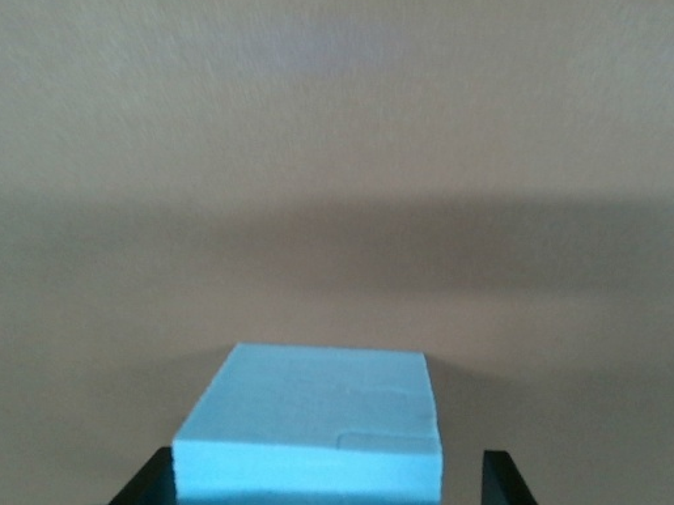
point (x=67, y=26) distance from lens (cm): 14.9
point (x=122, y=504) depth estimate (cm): 11.9
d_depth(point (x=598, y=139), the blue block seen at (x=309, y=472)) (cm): 3.5
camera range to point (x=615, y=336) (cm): 15.5
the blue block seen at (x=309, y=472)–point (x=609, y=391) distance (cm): 10.8
